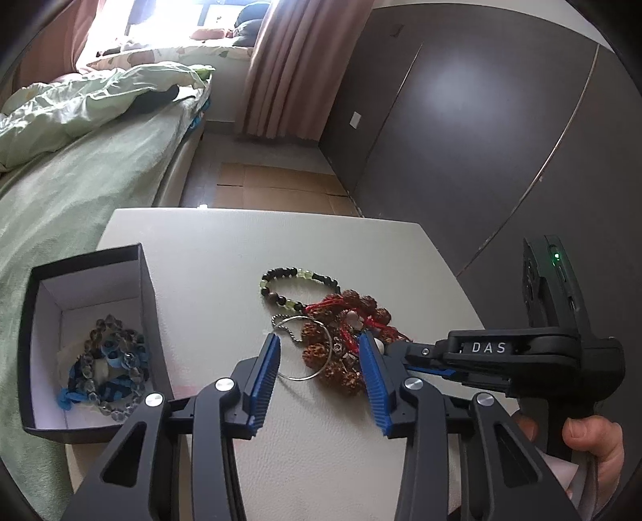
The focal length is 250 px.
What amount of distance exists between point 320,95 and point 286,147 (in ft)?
1.412

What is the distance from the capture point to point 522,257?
0.470 meters

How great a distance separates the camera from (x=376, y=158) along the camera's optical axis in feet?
3.401

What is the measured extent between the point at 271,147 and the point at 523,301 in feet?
5.146

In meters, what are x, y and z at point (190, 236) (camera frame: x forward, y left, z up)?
(0.225, 0.133, 0.039)

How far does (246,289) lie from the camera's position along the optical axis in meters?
0.209

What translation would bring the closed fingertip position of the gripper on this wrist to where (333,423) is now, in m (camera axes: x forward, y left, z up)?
(0.025, -0.009, -0.074)

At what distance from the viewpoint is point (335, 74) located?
117.0 centimetres

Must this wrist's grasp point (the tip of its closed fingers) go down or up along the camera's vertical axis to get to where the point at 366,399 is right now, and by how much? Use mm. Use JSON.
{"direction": "down", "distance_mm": 64}

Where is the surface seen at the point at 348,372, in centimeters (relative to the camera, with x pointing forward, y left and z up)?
(17.7, -2.1, -7.5)

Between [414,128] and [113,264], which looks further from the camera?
[414,128]

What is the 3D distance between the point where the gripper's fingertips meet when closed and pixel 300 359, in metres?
0.063

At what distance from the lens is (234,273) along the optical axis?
21.5 cm

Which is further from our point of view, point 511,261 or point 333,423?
point 511,261

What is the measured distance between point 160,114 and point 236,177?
2.221 ft

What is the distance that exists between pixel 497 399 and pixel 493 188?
57.9cm

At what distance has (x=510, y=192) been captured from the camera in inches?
19.01

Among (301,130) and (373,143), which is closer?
(373,143)

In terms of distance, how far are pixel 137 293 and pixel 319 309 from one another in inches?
5.97

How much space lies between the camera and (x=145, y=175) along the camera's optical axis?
31.5cm

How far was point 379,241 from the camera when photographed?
315 mm

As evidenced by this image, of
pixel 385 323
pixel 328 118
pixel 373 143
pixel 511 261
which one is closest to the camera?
pixel 385 323

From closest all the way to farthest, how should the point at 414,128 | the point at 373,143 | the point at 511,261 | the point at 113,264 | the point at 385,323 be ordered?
1. the point at 113,264
2. the point at 385,323
3. the point at 511,261
4. the point at 414,128
5. the point at 373,143

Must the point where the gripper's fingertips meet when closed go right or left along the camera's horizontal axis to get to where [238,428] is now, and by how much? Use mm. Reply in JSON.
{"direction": "left", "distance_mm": 25}

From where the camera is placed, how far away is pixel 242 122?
128.7cm

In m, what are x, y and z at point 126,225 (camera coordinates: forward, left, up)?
(0.202, 0.210, 0.053)

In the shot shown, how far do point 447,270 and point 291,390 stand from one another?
0.899 feet
